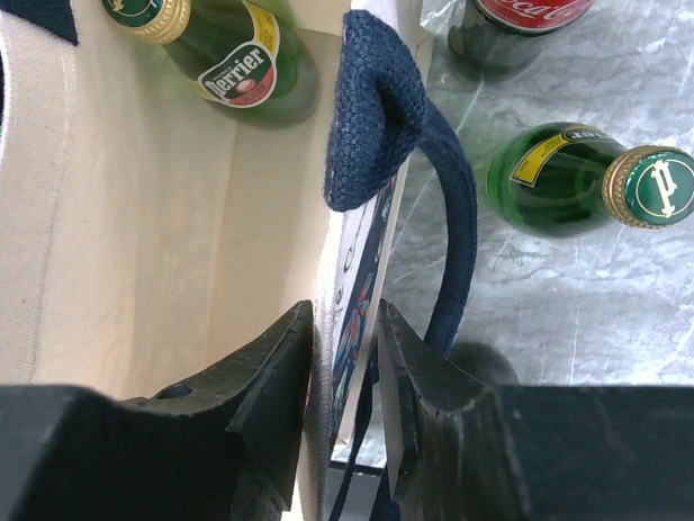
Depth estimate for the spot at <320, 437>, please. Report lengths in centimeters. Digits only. 12.8
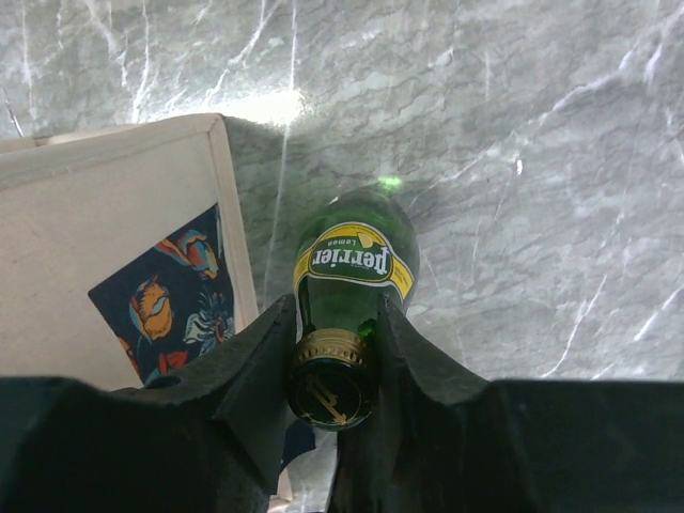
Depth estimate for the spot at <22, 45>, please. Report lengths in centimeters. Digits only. 28.0
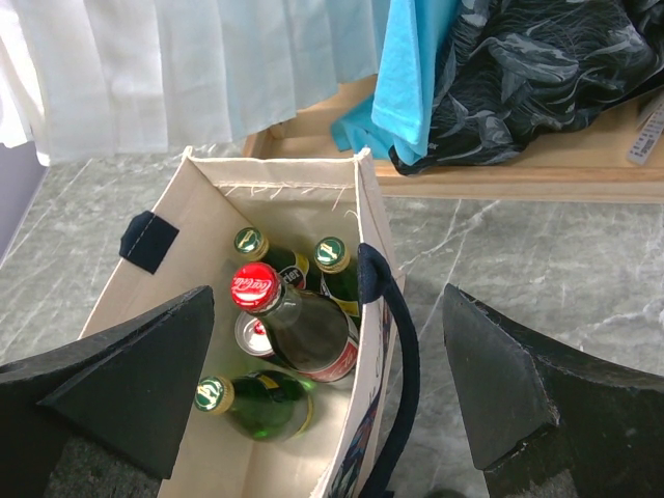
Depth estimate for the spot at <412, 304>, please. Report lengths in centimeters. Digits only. 48.4
